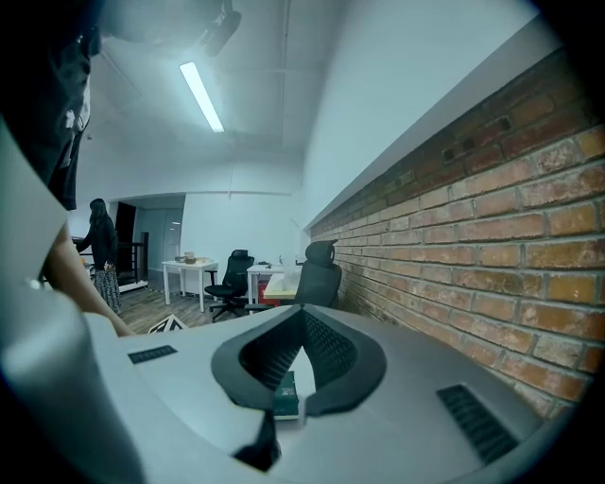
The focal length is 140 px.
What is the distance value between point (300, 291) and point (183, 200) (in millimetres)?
3250

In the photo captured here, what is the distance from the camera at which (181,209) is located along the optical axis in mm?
2584

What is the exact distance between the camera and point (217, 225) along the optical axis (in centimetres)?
249.2

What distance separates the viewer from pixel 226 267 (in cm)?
246.4

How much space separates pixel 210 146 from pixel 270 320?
3767 mm

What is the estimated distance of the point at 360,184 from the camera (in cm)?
69.5

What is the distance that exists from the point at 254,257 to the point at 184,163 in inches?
104.85

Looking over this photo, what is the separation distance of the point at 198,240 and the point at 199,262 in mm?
525

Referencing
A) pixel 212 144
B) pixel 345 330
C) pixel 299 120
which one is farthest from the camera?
pixel 212 144

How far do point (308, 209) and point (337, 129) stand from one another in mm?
1125

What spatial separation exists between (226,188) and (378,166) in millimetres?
2809

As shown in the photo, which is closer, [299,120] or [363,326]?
[363,326]

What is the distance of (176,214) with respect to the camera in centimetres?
257.2

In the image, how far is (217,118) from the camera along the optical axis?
1500 millimetres

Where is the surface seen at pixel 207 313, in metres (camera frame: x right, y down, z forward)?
(-1.473, 1.133, 1.807)

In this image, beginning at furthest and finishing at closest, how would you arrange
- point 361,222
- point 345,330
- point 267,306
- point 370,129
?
1. point 267,306
2. point 361,222
3. point 370,129
4. point 345,330

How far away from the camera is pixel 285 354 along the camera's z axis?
0.083 metres

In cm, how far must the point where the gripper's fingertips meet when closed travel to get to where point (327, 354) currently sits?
4.3

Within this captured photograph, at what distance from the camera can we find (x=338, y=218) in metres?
1.217

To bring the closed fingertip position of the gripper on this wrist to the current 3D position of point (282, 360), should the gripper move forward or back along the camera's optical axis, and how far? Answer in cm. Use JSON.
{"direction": "back", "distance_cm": 2.7}

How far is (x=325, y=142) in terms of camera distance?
1122 mm

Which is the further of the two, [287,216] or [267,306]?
[287,216]

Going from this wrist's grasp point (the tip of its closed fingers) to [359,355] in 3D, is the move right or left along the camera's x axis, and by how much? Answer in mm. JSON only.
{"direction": "right", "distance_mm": 32}

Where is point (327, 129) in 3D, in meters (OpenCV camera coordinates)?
(0.201, -0.952, 1.058)

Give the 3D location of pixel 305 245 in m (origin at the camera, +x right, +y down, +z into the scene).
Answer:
(0.028, 0.110, 2.550)

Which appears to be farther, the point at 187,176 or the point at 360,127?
the point at 187,176

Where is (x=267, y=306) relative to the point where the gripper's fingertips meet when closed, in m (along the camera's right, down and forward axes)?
(-0.269, 0.463, 0.914)
